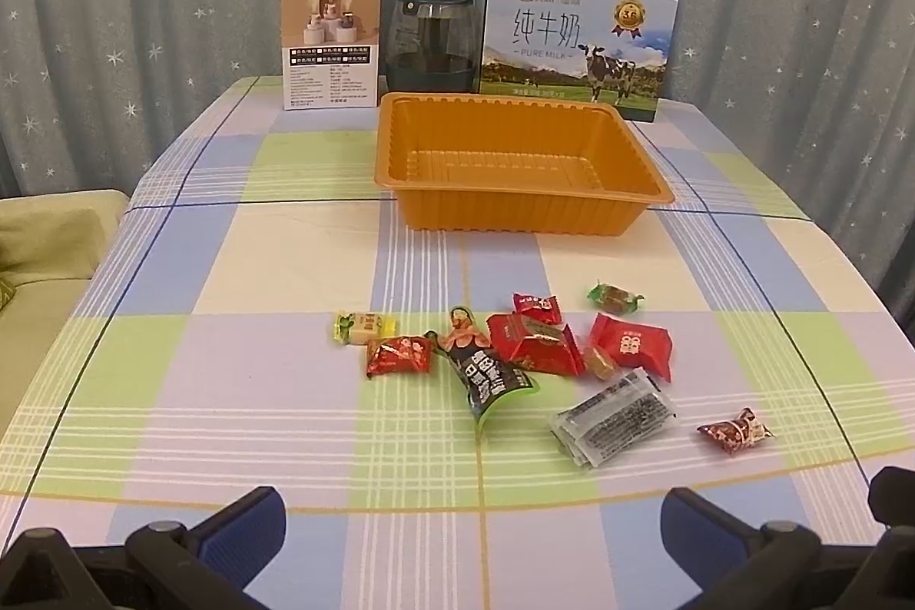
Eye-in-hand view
closest between the dark pouch at 485,373 and the white carton at 331,42 ... The dark pouch
closest between the milk box at 578,44 and the dark red candy at 734,432 ... The dark red candy
closest between the dark jar at 431,41 and the green candy at 614,298 ... The green candy
the black-and-white packet at 614,419 est. width ... 4.2 cm
